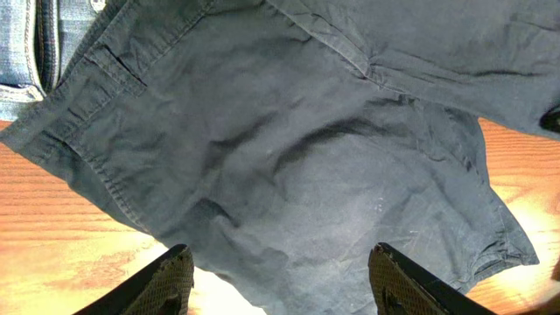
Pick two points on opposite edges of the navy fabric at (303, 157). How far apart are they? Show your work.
Actual span ≈ 44.7 cm
Opposite edges: (26, 157), (484, 157)
Span in the image = 484 - 26 = 458 px
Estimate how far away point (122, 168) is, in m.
0.234
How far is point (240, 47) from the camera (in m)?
0.239
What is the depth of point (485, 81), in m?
0.310
